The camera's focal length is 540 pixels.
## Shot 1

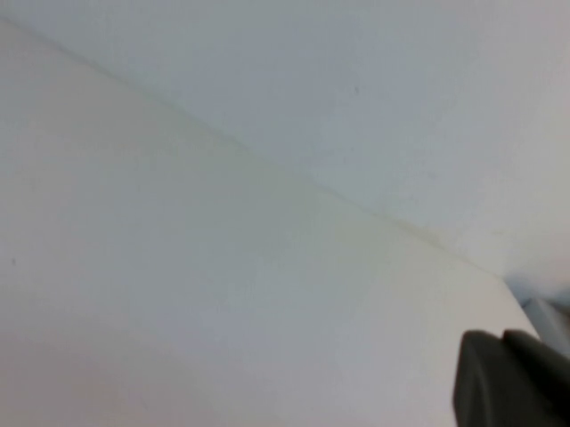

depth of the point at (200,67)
54.9 cm
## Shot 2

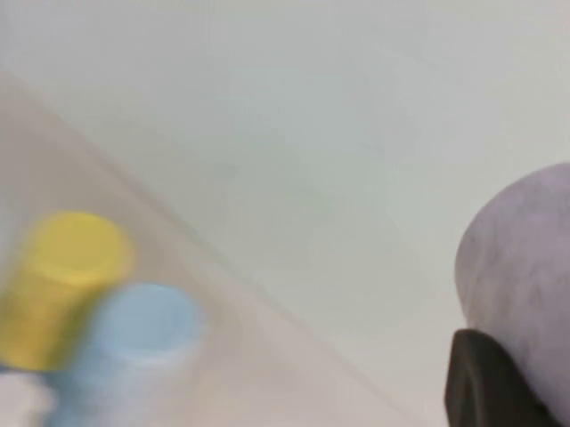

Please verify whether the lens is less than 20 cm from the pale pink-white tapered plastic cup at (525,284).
yes
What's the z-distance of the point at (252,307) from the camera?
53.1 cm
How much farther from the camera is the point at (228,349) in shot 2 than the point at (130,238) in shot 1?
11.7 cm
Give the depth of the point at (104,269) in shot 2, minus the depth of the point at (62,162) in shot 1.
-5.9 cm
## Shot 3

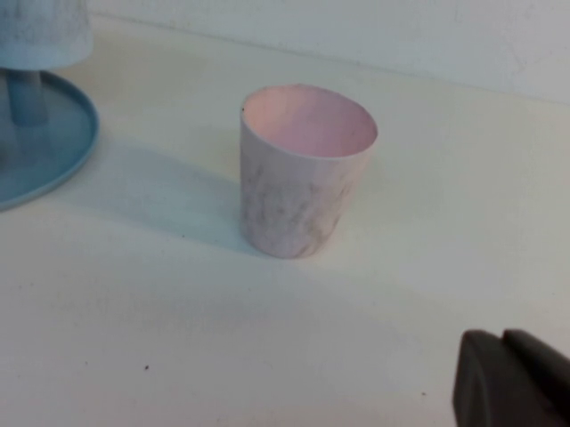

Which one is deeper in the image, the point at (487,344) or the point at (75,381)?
the point at (75,381)
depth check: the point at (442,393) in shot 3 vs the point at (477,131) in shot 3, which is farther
the point at (477,131) in shot 3
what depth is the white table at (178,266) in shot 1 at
37.1 cm
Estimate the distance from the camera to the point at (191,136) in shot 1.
52.4 cm
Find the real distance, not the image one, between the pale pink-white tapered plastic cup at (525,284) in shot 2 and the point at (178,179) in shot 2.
47.5 cm
